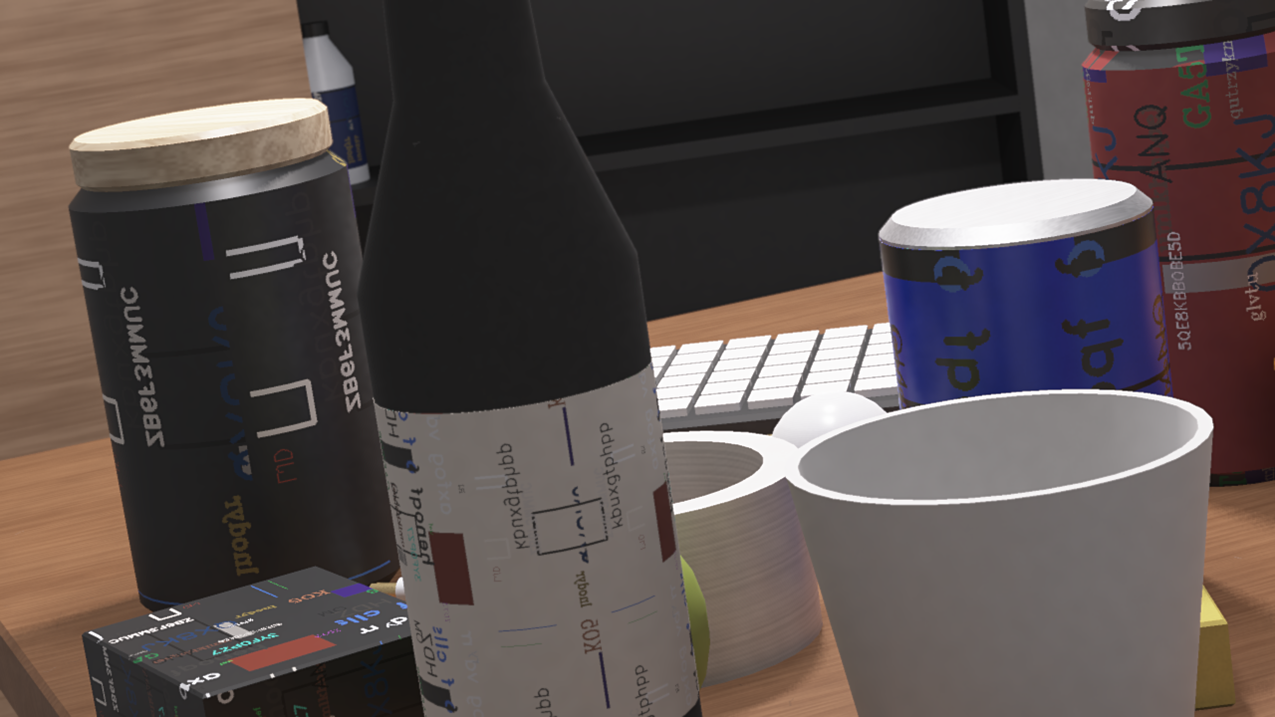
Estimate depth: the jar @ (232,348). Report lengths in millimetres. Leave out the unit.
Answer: 835
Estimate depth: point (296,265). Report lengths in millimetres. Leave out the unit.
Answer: 840
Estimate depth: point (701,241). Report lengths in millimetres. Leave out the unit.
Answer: 2909
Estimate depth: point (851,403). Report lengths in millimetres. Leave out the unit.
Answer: 861
